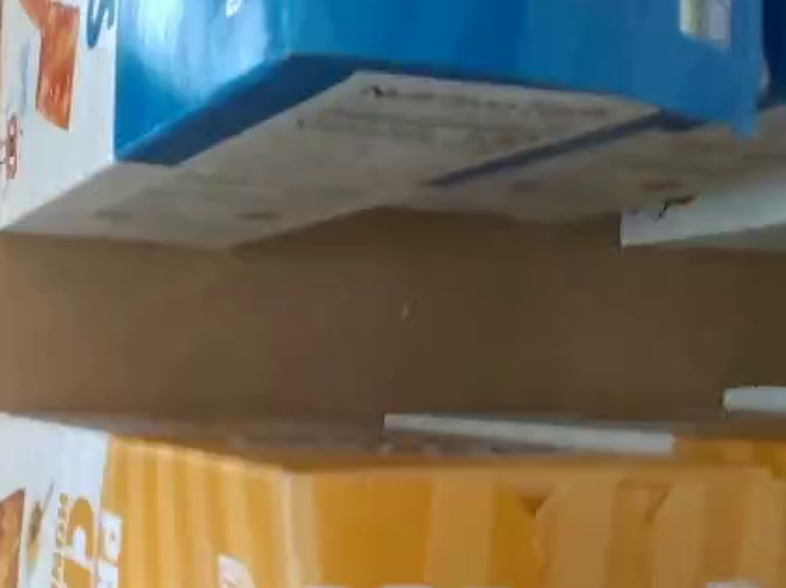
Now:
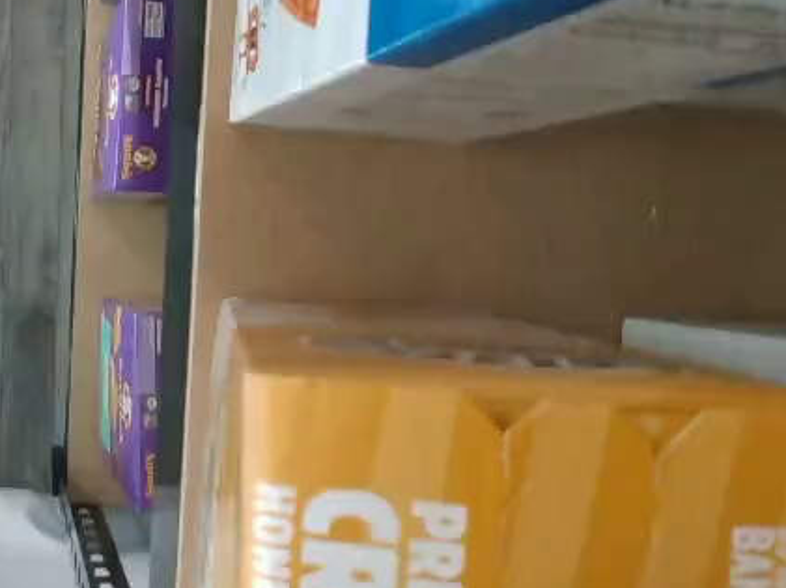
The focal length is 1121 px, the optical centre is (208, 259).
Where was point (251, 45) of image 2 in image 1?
[10, 152]
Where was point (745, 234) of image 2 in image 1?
[489, 330]
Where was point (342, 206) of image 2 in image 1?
[110, 313]
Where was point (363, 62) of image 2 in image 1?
[112, 160]
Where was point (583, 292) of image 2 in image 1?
[346, 390]
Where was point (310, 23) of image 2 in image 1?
[63, 125]
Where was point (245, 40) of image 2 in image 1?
[5, 147]
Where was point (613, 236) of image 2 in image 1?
[371, 335]
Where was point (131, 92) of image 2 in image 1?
out of view
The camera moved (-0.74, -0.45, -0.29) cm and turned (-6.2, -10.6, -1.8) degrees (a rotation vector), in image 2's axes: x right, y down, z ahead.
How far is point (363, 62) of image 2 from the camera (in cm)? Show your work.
Match in image 1: (112, 160)
Lens distortion: small
Corrected for the turn = (112, 160) rotated by (6.2, 10.6, 1.8) degrees = (325, 36)
Shift in x = 325 - 363 = -38 px
Pixels from centre = 325 - 208 = 117 px
Depth = (focal length * move right - pixels from centre * move ahead) / shift = (1121 * (-0.74) - 117 * (-0.29)) / (-38) = (-829.54 - (-33.93)) / (-38) = -795.61 / (-38) = 20.9 cm
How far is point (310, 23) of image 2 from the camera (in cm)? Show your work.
Match in image 1: (63, 125)
Lens distortion: small
Corrected for the turn = (63, 125) rotated by (6.2, 10.6, 1.8) degrees = (277, 0)
Shift in x = 277 - 310 = -33 px
Pixels from centre = 277 - 208 = 69 px
Depth = (focal length * move right - pixels from centre * move ahead) / shift = (1121 * (-0.74) - 69 * (-0.29)) / (-33) = (-829.54 - (-20.01)) / (-33) = -809.53 / (-33) = 24.5 cm
